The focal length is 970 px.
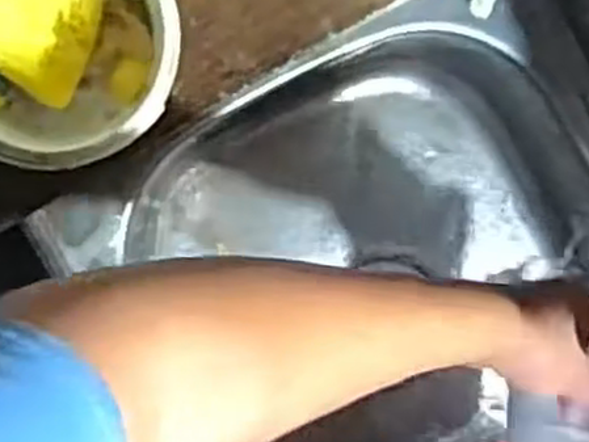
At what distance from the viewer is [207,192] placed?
79.4cm

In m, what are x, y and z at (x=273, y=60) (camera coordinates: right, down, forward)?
(-0.013, -0.103, 0.649)

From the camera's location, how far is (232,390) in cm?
38.3

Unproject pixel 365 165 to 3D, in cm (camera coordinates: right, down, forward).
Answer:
(6.1, -4.5, 82.5)

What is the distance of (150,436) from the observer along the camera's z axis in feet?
1.13

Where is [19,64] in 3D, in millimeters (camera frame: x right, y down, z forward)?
(-153, -86, 559)

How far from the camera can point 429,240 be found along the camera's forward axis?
0.83 m

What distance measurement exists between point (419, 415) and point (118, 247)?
28.9 cm

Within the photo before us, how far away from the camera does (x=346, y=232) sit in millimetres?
823

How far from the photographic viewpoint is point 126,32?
0.59m

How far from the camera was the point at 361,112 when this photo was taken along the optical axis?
2.674 ft

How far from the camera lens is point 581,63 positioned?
2.220ft

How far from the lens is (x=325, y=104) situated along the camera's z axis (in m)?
0.81
